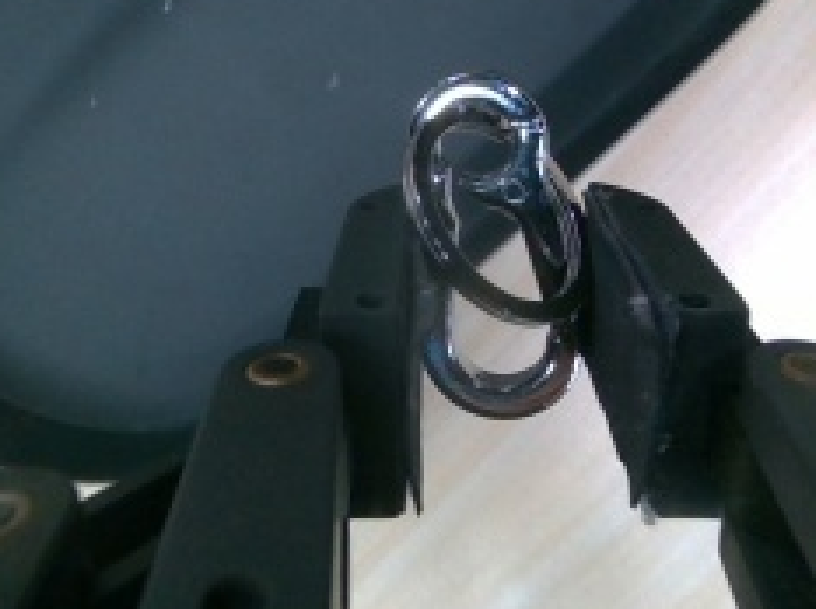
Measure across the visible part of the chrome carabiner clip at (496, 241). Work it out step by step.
Real span ≈ 4.2 cm
Opposite edges: (476, 76), (518, 413)
Apparent span = √((518 − 476)² + (413 − 76)²) = 340 px
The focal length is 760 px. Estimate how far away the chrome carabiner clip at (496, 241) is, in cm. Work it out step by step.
Depth = focal length × real span ÷ apparent span = 760 × 4.2 ÷ 340 = 9.4 cm
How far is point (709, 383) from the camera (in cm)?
7.5
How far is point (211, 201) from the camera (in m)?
0.211
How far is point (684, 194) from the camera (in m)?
0.224
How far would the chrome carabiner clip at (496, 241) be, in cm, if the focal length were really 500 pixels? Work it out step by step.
Depth = focal length × real span ÷ apparent span = 500 × 4.2 ÷ 340 = 6.2 cm
